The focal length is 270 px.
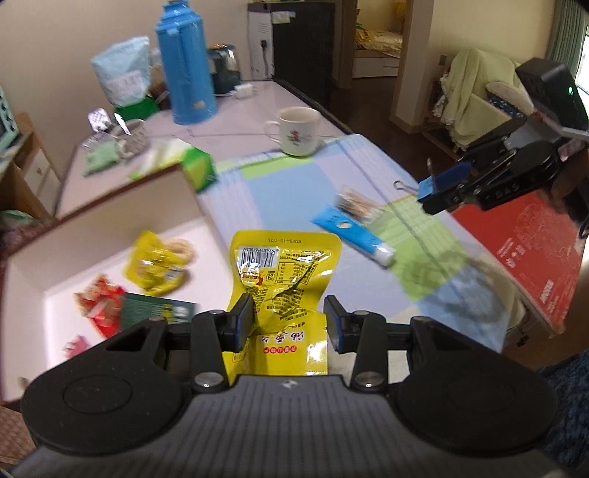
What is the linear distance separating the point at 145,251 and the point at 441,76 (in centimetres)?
231.8

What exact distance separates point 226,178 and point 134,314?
307 mm

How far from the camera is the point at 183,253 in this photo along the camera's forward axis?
1.252 feet

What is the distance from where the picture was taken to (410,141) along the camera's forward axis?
200.2 cm

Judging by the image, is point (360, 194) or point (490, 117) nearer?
point (360, 194)

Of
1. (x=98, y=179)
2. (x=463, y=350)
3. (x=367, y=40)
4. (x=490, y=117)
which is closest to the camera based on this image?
(x=463, y=350)

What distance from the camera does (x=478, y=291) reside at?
1.136 ft

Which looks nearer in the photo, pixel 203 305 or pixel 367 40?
pixel 203 305

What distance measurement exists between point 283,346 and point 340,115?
7.999 ft

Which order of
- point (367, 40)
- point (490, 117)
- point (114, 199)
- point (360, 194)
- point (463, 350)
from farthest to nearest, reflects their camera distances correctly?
point (367, 40)
point (490, 117)
point (360, 194)
point (114, 199)
point (463, 350)

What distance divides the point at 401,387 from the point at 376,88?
333.9cm

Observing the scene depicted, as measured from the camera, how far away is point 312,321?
138 mm

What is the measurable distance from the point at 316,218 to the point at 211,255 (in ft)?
0.58

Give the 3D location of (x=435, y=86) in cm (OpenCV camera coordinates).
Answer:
(116.3, -118.4, 173.6)

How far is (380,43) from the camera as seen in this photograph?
2634mm

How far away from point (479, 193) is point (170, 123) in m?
0.78

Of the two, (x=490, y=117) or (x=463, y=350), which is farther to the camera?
(x=490, y=117)

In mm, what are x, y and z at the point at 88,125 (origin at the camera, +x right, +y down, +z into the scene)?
(-1007, -550, 1018)

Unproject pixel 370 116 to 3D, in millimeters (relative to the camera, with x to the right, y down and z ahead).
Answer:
(726, -1081, 2256)

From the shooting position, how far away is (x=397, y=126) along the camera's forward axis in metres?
2.15

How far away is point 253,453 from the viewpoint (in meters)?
0.04

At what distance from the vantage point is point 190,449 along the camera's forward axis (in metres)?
0.04

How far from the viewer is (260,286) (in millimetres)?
147
